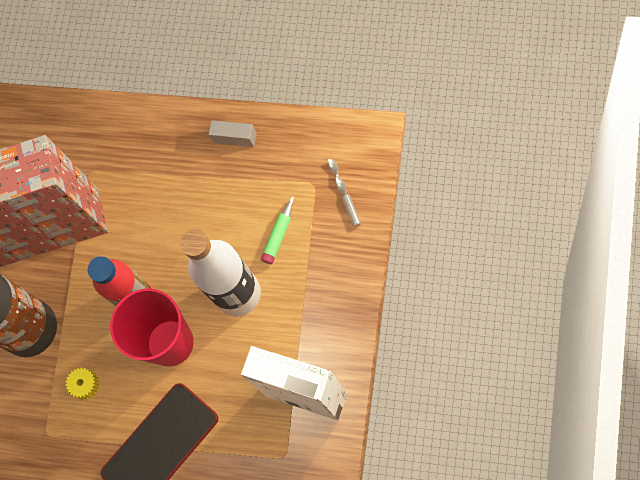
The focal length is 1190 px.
**Question:** Checking: how far is the gear near (x=87, y=385) from my camera right now?
(a) 0.52 m (b) 0.87 m (c) 1.47 m
**Answer:** (c)

**Question:** how far away is the marker near (x=277, y=234) from the camera in this shot
(a) 1.49 m (b) 0.74 m (c) 3.03 m (d) 6.14 m
**Answer:** (a)

**Question:** Pixel (x=284, y=226) and pixel (x=431, y=332): which is further from the camera?
(a) pixel (x=284, y=226) (b) pixel (x=431, y=332)
**Answer:** (b)

**Question:** If I'm looking through this camera, how far away is pixel (x=371, y=331)?
(a) 1.46 m (b) 0.89 m (c) 0.55 m
**Answer:** (a)

**Question:** Estimate how far from the lens the block near (x=232, y=133) is.
(a) 1.53 m (b) 2.51 m
**Answer:** (a)

